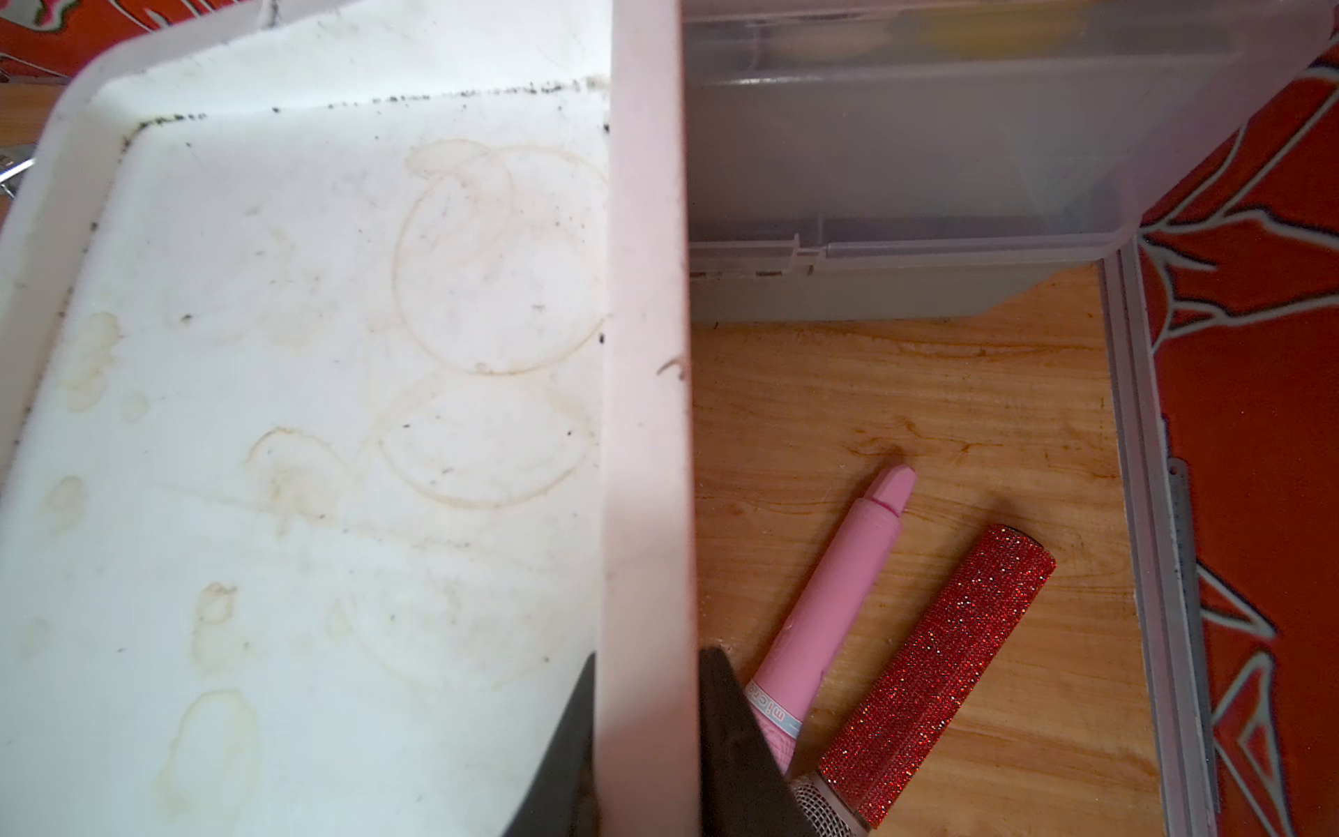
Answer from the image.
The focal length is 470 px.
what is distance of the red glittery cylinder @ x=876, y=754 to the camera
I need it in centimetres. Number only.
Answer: 26.7
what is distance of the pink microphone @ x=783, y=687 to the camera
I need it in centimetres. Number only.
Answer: 28.1
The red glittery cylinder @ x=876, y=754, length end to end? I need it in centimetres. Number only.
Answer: 18.2
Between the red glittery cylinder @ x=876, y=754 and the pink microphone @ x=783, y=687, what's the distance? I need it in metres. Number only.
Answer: 0.058
